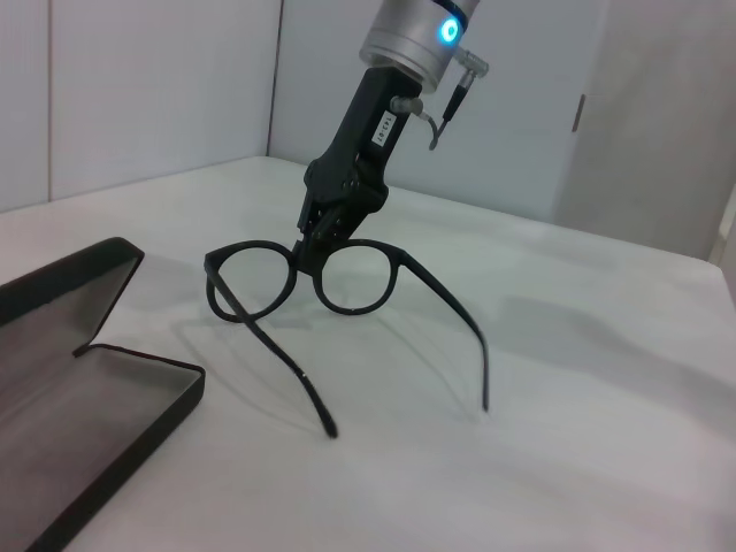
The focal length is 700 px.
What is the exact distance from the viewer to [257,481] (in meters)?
0.314

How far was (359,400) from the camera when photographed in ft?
1.290

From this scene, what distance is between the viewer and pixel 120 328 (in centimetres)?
43.1

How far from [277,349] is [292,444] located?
0.081 m

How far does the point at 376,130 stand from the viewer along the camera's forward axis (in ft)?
1.420

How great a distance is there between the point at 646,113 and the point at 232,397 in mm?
1475

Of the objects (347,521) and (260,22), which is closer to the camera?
(347,521)

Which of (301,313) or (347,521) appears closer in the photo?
(347,521)

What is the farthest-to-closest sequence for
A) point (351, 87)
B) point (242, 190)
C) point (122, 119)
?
point (351, 87)
point (242, 190)
point (122, 119)

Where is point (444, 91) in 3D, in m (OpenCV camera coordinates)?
(0.104, -0.234, 0.873)

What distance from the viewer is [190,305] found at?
0.478 metres

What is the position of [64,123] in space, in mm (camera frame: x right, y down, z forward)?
(-256, -136, 614)

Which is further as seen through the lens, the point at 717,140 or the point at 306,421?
the point at 717,140

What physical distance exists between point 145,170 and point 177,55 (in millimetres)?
124

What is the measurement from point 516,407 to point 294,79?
2.131 ft

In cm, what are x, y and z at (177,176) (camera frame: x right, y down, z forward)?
(-20.7, -11.7, 79.5)

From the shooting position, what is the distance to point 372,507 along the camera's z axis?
30.9 cm

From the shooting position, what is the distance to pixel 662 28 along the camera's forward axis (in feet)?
5.009

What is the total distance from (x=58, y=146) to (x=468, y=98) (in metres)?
0.483

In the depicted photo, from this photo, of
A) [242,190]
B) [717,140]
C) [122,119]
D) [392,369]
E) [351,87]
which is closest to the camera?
[392,369]

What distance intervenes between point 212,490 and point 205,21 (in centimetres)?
59.5

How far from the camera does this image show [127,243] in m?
0.330

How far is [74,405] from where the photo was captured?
33.6 cm
